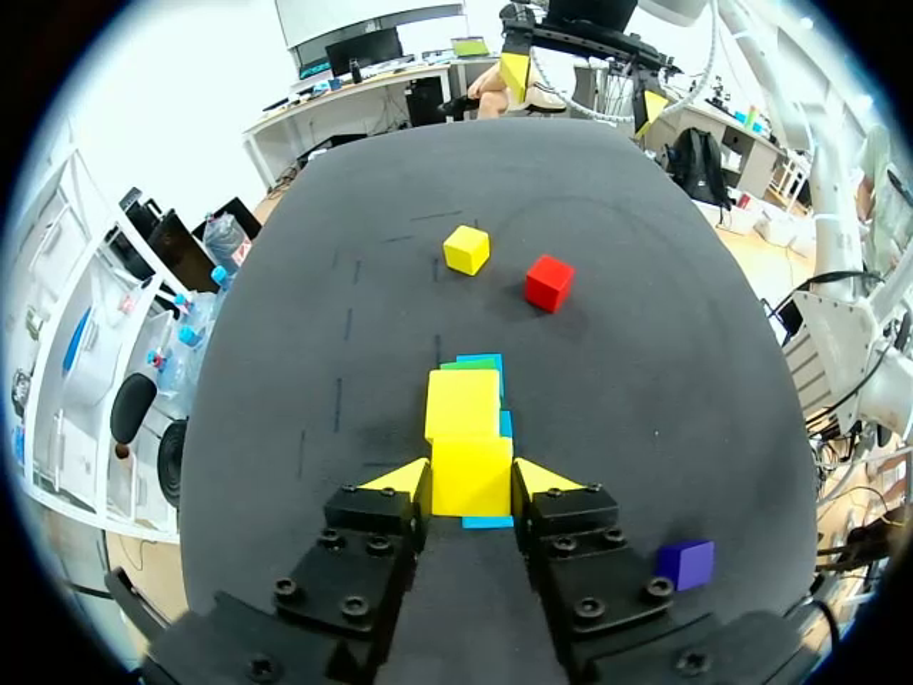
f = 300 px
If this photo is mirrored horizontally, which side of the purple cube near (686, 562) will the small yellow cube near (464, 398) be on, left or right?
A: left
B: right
B: right

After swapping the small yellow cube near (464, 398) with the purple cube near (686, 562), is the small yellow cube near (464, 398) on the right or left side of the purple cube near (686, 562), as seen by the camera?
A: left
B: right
B: right

